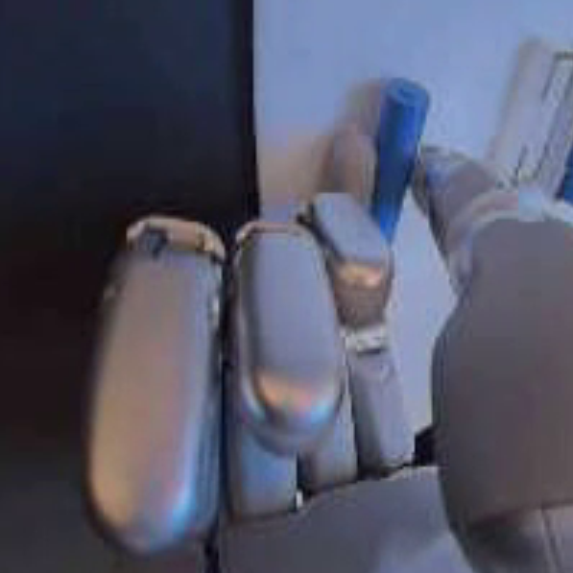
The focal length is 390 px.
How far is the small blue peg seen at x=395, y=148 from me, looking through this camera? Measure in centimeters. 11.5 cm.
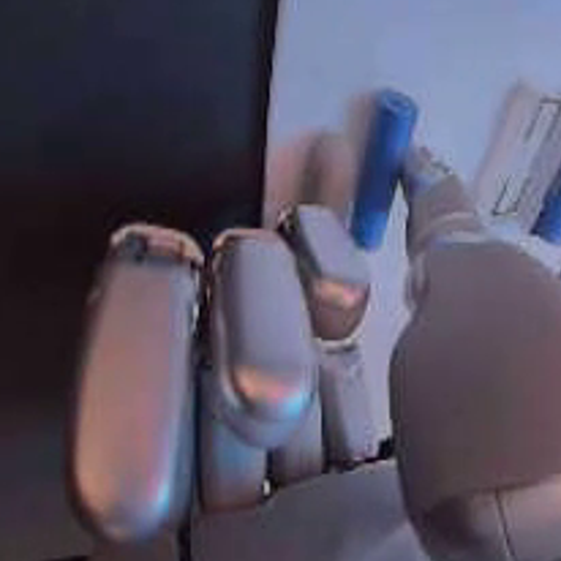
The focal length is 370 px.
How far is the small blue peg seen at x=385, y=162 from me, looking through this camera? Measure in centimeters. 11.7 cm.
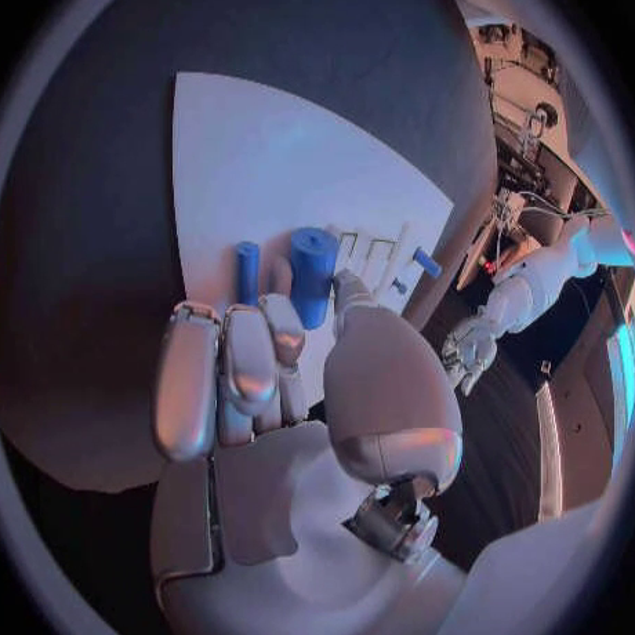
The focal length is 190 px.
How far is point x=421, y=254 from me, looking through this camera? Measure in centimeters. 24.2 cm.
